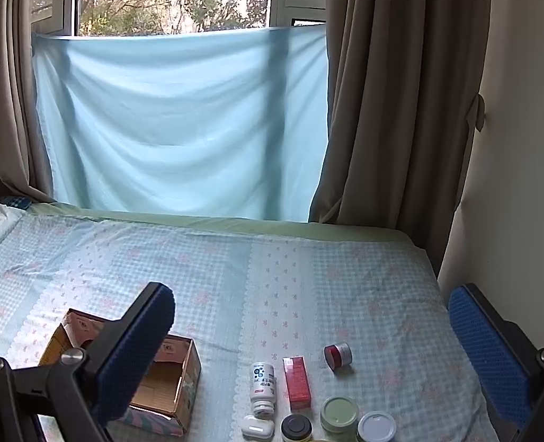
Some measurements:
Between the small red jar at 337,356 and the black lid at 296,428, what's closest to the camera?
The black lid
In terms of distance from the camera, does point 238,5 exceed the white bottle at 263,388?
Yes
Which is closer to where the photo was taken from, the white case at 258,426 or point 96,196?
The white case at 258,426
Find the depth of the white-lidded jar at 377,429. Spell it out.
Four hundred fifty-eight millimetres
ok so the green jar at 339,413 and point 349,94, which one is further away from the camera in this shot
Point 349,94
